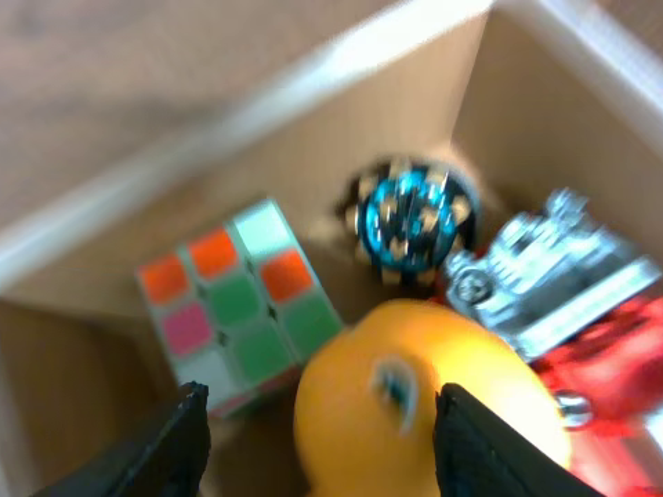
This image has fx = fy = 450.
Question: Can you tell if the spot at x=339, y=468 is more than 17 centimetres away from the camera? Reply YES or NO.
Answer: NO

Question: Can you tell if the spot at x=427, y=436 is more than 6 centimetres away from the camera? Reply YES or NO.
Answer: YES

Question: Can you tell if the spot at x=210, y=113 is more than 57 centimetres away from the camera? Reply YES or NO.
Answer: NO

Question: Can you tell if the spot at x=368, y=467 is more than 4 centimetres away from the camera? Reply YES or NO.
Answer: YES

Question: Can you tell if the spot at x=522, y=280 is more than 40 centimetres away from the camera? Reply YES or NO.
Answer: NO

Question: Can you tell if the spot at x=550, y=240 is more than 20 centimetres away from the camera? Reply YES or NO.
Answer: NO

